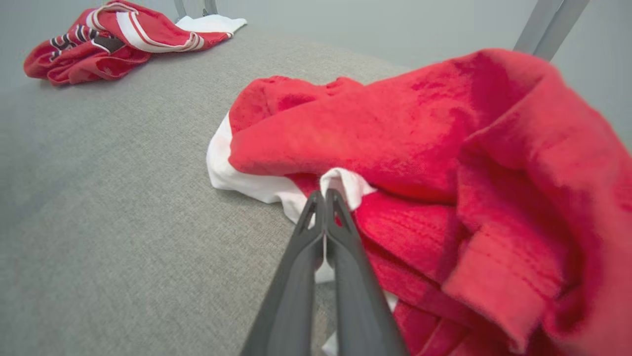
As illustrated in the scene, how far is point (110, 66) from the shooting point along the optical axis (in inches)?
10.49

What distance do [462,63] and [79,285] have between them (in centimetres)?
23.0

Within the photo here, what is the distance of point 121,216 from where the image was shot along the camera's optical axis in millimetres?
158

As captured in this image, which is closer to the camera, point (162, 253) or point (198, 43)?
point (162, 253)

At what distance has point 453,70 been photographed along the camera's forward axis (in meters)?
0.107

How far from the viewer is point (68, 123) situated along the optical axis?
0.228 meters

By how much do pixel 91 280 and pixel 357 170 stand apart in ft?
0.530

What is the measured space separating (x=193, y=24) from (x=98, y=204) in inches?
14.68

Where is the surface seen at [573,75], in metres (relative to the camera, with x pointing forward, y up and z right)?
(0.424, 0.187, 0.470)

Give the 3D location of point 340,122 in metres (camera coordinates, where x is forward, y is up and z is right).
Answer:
(0.121, 0.027, 0.012)

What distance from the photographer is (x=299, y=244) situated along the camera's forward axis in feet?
0.252

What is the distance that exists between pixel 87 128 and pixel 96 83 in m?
0.095

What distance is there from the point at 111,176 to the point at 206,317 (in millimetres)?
137

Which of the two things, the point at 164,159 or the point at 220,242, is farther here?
the point at 164,159

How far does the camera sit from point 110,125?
0.724 ft

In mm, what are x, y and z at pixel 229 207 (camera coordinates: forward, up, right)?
(158, -20, -57)

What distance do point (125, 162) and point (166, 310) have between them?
12.7cm

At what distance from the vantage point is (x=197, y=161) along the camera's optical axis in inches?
7.31

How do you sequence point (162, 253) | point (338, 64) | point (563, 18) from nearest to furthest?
point (162, 253) < point (338, 64) < point (563, 18)

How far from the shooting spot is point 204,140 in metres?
0.201

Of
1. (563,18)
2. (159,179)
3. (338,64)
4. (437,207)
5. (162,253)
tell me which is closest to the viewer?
(437,207)

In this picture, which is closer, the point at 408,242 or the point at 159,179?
the point at 408,242

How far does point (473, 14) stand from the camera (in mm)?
457
